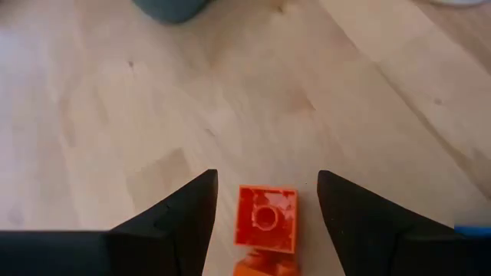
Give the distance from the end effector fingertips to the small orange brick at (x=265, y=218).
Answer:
Distance is 2.9 cm.
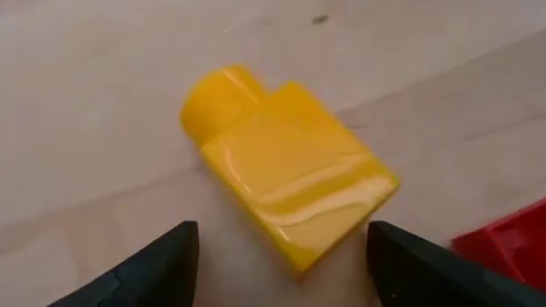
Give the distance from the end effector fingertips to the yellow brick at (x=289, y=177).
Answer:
Distance is 3.0 cm.
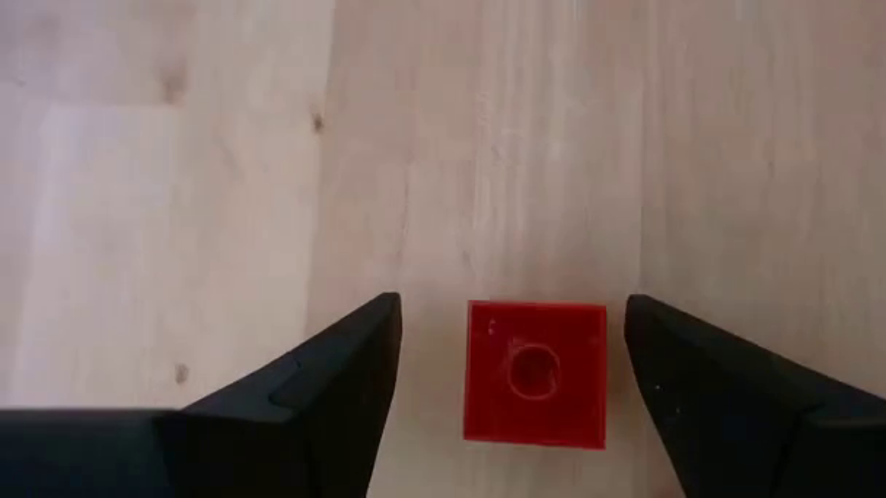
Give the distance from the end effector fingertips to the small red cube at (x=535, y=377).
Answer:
Distance is 1.3 cm.
